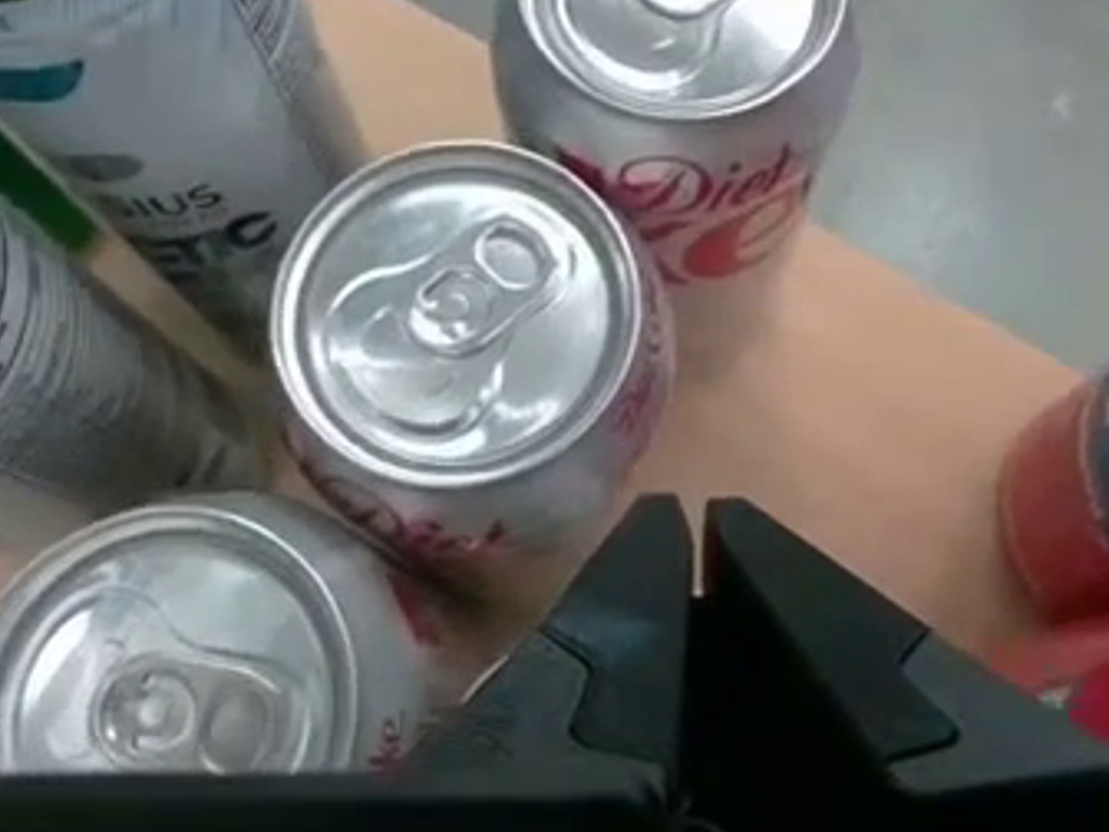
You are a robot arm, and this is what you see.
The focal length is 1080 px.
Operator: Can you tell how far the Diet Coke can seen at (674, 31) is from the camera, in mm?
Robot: 172 millimetres.
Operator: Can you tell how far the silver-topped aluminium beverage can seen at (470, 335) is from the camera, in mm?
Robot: 156 millimetres.
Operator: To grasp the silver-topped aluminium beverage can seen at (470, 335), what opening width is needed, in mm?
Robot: 56 millimetres.
